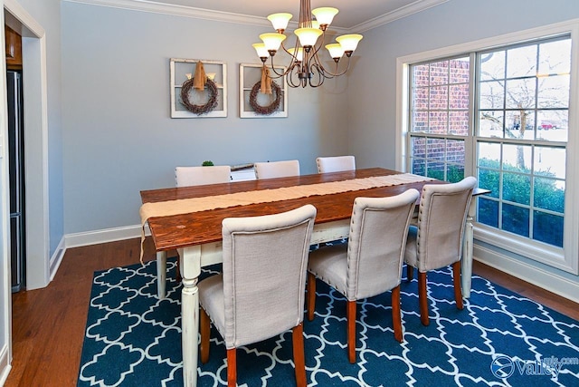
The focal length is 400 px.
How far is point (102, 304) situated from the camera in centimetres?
286

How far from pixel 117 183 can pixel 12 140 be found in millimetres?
1347

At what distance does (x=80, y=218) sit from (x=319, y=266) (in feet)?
9.50

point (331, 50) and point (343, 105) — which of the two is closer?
point (331, 50)

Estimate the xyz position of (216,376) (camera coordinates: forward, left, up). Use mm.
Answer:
(2053, 375, -940)

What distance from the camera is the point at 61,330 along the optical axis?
98.8 inches

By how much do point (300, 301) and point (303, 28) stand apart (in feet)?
5.71

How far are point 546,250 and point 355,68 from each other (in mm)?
3144

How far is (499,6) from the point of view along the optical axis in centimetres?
333

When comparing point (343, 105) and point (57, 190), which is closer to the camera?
point (57, 190)

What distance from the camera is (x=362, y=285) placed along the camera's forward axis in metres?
2.19

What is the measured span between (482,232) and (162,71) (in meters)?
3.59

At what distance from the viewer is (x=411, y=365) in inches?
84.4

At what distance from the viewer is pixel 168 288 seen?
3.08 metres

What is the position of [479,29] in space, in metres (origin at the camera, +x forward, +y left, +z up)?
(3.53, -1.68, 1.45)

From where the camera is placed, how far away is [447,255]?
2.59 metres

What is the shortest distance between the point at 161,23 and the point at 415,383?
4.03m

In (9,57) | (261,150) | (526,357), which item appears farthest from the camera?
(261,150)

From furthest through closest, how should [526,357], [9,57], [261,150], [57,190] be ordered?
[261,150], [57,190], [9,57], [526,357]

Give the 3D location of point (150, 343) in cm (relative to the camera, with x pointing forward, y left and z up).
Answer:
(236, 82, -88)

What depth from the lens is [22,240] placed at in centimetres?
301

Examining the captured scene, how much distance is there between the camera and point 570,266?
9.66 feet

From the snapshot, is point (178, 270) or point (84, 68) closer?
point (178, 270)
